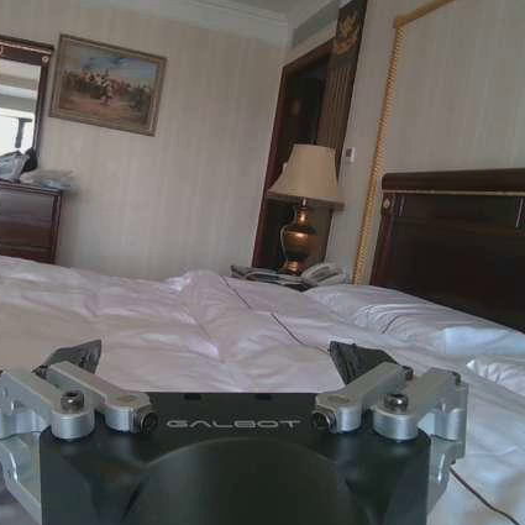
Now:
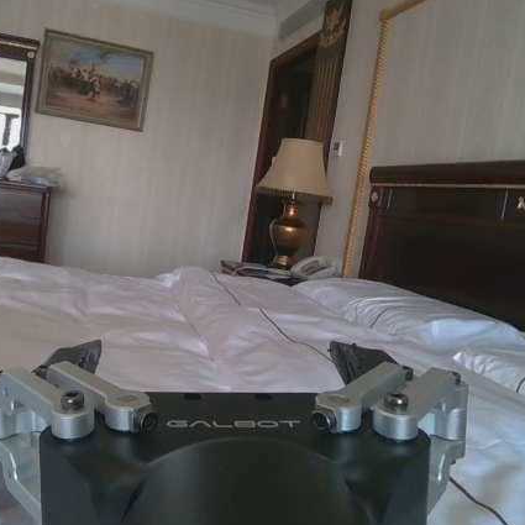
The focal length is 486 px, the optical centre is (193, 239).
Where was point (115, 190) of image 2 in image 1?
[126, 194]
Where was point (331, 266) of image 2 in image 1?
[342, 272]
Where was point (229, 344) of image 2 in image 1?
[239, 346]
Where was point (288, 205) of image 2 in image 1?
[299, 211]
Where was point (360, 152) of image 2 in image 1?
[372, 159]
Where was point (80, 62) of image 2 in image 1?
[94, 67]
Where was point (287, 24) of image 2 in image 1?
[300, 31]
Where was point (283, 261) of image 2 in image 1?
[293, 267]
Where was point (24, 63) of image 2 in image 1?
[38, 68]
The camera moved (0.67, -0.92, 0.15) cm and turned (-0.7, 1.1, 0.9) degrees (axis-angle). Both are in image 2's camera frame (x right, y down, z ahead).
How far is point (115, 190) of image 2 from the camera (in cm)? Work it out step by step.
Match in image 1: (126, 194)
Lens distortion: small
Corrected for the turn = (126, 194) rotated by (0.7, -1.1, -0.9) degrees = (116, 189)
Parallax in x = 116 − 115 = 1 px, too small to triangulate
Depth ≈ 380.7 cm
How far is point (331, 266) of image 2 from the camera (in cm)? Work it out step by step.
Match in image 1: (342, 272)
Lens distortion: small
Corrected for the turn = (342, 272) rotated by (0.7, -1.1, -0.9) degrees = (332, 264)
Parallax in y = 264 − 266 = -2 px, too small to triangulate
Depth ≈ 246.2 cm
